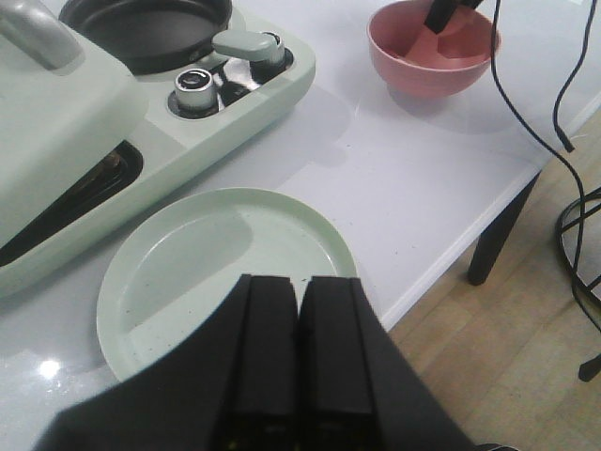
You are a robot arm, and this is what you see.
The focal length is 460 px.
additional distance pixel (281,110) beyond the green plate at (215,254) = 65 millimeters
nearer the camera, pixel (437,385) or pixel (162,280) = pixel (162,280)
